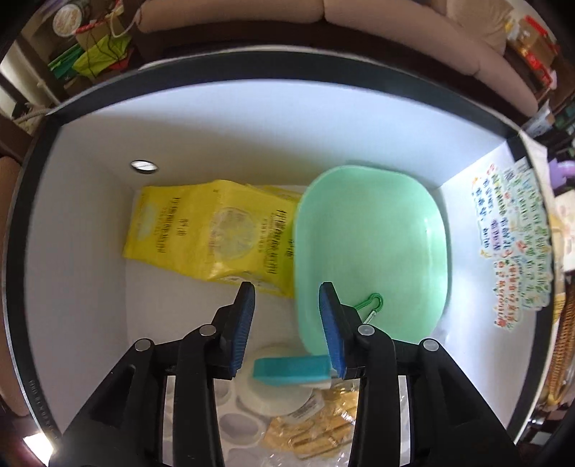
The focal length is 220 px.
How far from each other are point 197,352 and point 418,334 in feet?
0.614

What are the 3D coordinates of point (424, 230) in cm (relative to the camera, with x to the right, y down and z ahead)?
(13.4, -0.2, 18.3)

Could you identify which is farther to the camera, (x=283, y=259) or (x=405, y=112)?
(x=283, y=259)

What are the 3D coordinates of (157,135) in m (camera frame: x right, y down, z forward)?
(-0.093, -0.070, 0.131)

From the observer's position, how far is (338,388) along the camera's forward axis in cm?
13.9

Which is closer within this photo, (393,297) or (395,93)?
(395,93)

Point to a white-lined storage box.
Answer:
[90,216]

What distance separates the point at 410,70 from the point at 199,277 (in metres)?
0.194

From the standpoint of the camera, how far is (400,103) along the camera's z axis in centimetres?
10.4

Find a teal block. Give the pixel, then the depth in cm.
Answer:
[291, 366], 12.6 cm

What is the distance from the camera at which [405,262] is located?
0.588 feet

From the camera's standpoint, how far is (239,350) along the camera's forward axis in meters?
0.073

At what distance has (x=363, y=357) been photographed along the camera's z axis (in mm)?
65

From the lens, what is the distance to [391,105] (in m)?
0.108

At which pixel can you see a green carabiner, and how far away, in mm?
[371, 304], 171 mm

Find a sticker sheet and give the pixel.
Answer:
[514,241]

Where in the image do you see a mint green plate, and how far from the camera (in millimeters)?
(371,244), 180 millimeters

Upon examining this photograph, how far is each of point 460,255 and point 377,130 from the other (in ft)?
0.496

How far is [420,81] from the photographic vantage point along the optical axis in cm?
8.5

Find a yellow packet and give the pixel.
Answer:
(212, 236)

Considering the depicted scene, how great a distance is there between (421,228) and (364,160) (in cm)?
8.5

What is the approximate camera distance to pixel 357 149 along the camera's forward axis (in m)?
0.157

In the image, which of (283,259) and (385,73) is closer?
(385,73)
